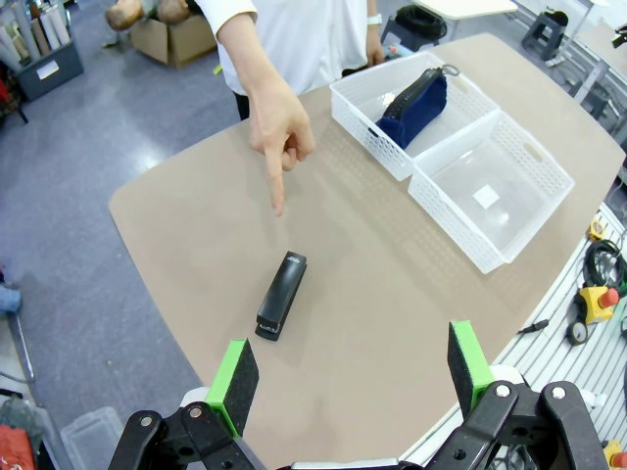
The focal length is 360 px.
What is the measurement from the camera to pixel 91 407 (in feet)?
3.719

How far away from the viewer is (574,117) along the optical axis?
780 millimetres

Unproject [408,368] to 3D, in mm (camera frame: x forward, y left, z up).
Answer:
(459, -128, -177)

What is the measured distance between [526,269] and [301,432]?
454 mm

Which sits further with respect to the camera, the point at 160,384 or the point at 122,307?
the point at 122,307

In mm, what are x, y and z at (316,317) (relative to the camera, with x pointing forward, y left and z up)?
(484, -2, -107)

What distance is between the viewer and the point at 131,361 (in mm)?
1250

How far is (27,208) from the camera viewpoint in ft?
5.020

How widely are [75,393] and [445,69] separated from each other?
5.571 feet

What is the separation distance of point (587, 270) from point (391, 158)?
2.006 feet

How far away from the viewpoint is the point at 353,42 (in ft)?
2.514

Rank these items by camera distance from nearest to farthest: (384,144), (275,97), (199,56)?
1. (275,97)
2. (384,144)
3. (199,56)

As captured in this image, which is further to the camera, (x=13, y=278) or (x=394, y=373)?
(x=13, y=278)

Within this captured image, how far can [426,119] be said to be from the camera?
0.660m

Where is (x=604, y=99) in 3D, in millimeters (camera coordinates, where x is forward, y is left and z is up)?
(1773, -2062, 1007)

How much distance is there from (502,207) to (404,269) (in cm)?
24.8

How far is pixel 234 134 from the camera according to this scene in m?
0.624

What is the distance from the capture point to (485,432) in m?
0.069

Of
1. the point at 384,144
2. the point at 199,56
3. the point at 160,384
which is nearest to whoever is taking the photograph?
the point at 384,144

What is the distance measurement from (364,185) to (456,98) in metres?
0.331

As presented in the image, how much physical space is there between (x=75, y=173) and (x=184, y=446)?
6.833 ft

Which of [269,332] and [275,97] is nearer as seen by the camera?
[275,97]

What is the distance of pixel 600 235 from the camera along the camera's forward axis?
29.19 inches
